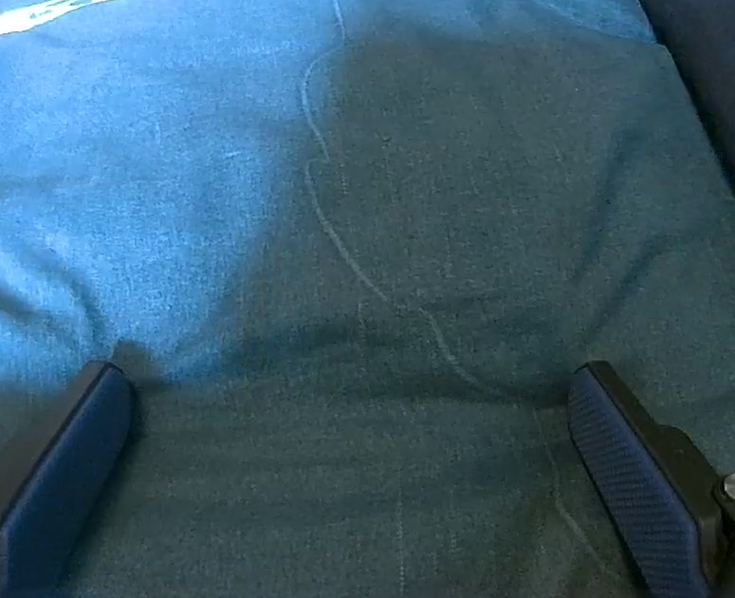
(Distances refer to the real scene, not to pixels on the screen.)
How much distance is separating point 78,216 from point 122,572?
80mm

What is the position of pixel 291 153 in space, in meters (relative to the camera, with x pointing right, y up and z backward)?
(-0.017, 0.033, -0.129)

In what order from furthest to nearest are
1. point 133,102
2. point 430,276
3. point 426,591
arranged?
point 133,102 > point 430,276 > point 426,591

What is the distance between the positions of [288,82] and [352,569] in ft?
0.375

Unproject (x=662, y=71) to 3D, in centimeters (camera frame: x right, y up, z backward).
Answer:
(8.3, 6.0, -13.9)

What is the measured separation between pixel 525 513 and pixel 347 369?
42 millimetres

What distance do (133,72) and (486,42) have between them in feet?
0.334

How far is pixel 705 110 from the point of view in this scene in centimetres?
13.0

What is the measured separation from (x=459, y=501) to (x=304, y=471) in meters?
0.027

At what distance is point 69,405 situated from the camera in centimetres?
8.8

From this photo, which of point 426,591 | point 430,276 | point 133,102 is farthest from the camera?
point 133,102

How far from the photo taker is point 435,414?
103 millimetres

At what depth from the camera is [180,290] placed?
0.113 metres

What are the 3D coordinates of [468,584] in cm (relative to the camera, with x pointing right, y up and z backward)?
(1.7, -4.8, -8.9)

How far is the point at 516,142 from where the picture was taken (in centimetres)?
12.8

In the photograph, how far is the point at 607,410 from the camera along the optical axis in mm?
90

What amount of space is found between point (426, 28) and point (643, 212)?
0.078 meters

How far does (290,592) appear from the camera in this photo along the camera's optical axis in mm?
88

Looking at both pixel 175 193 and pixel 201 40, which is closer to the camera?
pixel 175 193

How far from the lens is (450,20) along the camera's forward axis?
150mm

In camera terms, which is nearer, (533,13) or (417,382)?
(417,382)

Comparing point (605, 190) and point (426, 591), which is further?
point (605, 190)

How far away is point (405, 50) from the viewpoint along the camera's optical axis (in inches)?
5.69
